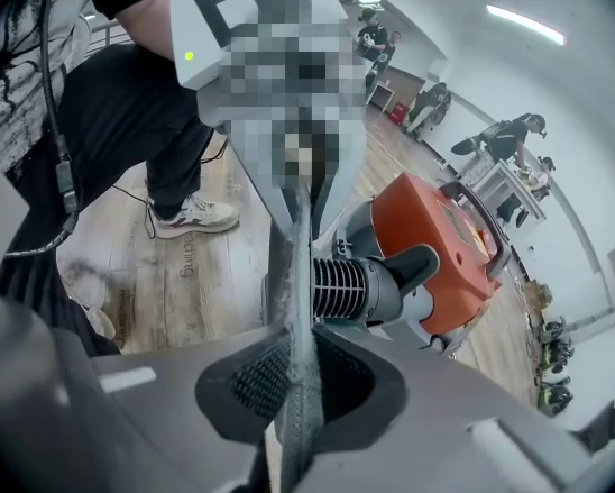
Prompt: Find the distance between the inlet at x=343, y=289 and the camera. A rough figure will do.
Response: Somewhere near 13 cm.

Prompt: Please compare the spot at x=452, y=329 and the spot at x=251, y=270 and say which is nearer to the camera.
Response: Should be the spot at x=452, y=329.

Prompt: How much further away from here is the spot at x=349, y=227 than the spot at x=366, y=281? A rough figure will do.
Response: About 12 cm.

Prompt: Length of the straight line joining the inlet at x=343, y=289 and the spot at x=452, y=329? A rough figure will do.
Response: approx 16 cm

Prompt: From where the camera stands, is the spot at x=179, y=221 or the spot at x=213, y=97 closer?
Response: Going with the spot at x=213, y=97.

